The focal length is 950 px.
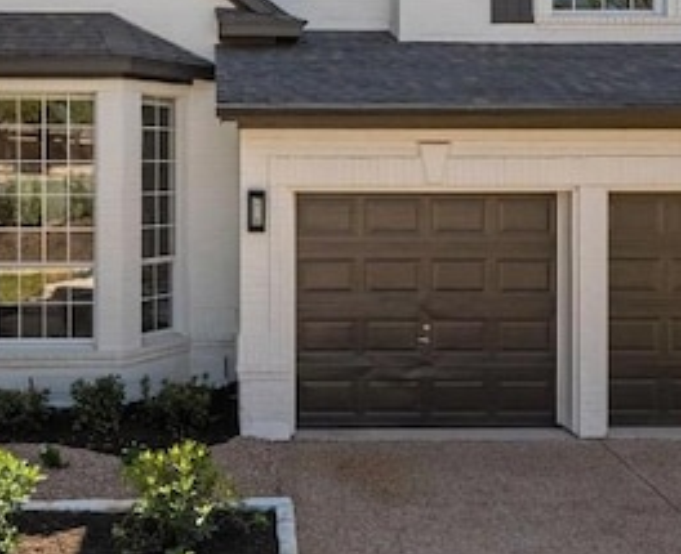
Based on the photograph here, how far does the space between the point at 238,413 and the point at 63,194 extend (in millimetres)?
2985

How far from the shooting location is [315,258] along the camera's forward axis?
10.1 meters

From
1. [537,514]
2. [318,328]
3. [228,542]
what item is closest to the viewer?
[228,542]

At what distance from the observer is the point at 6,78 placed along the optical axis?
9.65m

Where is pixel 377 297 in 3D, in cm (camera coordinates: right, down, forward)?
(38, 19, 1016)

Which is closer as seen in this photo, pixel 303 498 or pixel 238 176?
pixel 303 498

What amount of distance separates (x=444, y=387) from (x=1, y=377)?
15.5 feet

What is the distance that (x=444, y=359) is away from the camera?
10.3m

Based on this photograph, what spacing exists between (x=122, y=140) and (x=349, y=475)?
4142mm

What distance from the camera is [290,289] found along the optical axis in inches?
390

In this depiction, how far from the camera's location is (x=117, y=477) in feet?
27.4

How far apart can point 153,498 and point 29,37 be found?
5.76 metres

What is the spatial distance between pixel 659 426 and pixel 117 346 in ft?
19.0

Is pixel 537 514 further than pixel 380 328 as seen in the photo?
No

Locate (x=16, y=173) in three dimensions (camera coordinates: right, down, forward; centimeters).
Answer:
(-349, -112, 997)

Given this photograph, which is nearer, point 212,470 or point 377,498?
point 212,470

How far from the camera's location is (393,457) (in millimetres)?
9337

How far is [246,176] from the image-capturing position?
971 cm

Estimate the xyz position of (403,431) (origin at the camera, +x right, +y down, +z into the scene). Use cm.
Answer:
(64, 157, 1018)

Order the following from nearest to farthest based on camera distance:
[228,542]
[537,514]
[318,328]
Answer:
[228,542], [537,514], [318,328]

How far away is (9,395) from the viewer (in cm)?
975

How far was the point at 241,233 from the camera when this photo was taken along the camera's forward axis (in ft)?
32.1

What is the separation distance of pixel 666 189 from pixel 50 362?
22.2ft
